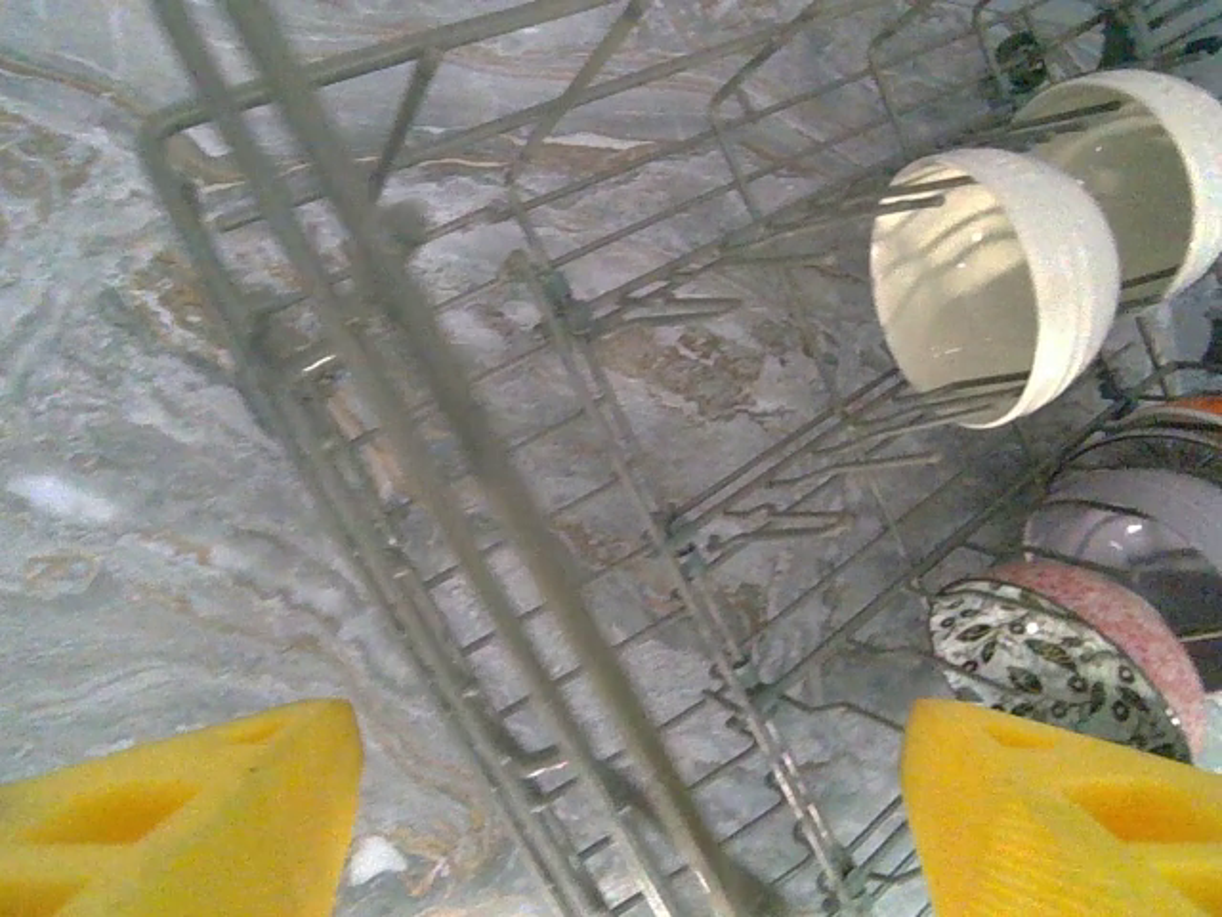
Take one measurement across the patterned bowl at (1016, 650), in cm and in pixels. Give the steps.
Actual size ≈ 10.5 cm
Edges: (931, 625), (1158, 690)
Size in the image = √((1158 − 931)² + (690 − 625)²) = 236 px
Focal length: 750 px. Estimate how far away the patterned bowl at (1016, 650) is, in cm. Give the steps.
Depth = focal length × actual size ÷ size in the image = 750 × 10.5 ÷ 236 = 33.4 cm
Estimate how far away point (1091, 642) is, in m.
0.295
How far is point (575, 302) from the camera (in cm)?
34.9
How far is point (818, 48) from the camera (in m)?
0.420
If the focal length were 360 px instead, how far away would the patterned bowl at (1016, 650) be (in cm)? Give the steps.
Depth = focal length × actual size ÷ size in the image = 360 × 10.5 ÷ 236 = 16.0 cm
